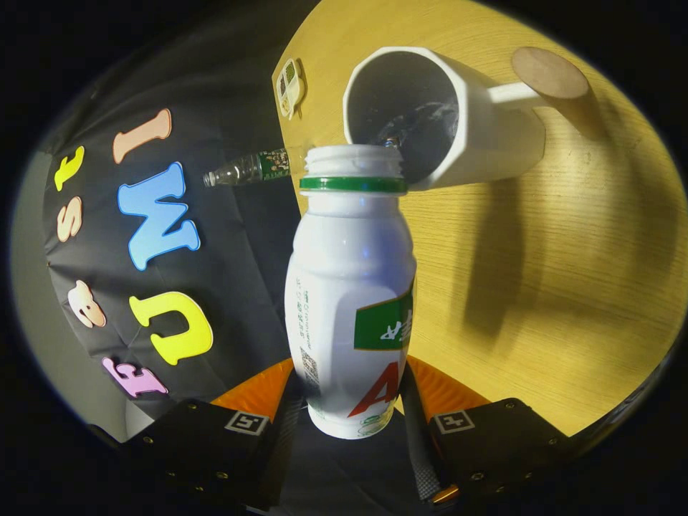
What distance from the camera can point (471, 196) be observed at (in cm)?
18.2

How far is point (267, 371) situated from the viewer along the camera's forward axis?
0.377 feet

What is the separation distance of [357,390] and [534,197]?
0.623ft

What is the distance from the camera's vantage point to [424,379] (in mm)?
103

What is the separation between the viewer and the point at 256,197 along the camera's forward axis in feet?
2.270

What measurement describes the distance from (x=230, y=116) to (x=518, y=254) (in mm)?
916

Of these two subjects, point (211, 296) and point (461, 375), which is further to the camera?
point (211, 296)

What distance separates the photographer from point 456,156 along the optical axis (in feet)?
0.229

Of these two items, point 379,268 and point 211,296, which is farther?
point 211,296

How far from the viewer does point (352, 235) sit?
74 millimetres

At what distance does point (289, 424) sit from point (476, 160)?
0.156 meters

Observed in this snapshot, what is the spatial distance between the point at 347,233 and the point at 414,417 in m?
0.091

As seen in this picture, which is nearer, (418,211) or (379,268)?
(379,268)

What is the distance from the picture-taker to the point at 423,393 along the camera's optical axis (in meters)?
0.089

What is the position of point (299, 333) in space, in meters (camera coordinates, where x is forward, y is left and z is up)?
(0.090, 0.019, -0.035)

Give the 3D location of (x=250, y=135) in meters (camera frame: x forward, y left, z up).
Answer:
(0.649, 0.322, 0.481)

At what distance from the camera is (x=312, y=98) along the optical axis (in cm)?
33.7

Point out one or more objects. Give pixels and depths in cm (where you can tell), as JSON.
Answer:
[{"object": "white bottle", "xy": [349, 287], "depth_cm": 7.5}, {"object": "small clear bottle", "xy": [249, 170]}, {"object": "round coaster", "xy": [550, 72]}, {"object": "divided dish", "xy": [289, 86]}]
